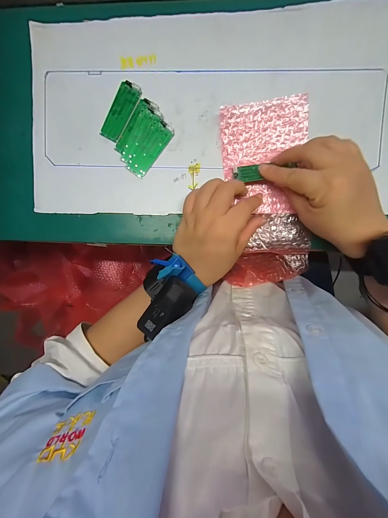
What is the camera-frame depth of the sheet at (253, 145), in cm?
29.6
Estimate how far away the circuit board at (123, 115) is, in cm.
29.3
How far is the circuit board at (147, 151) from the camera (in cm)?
29.2
